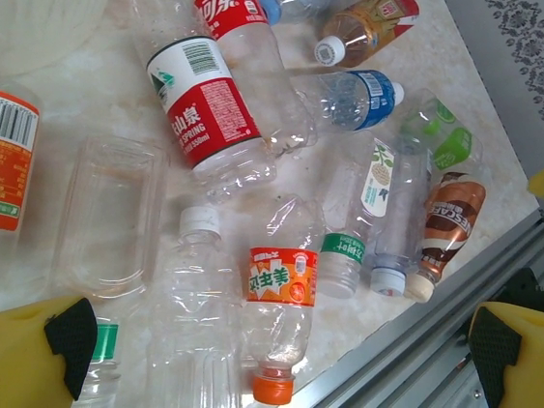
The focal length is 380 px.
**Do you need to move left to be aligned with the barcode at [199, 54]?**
Yes.

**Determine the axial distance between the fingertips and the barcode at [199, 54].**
Around 23.4 cm forward.

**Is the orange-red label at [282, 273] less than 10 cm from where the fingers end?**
No.

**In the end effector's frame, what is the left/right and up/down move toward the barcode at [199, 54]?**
The gripper should go 6.4 cm left and 3.0 cm up.

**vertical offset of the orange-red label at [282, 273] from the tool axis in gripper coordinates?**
Move the gripper 11.6 cm down.

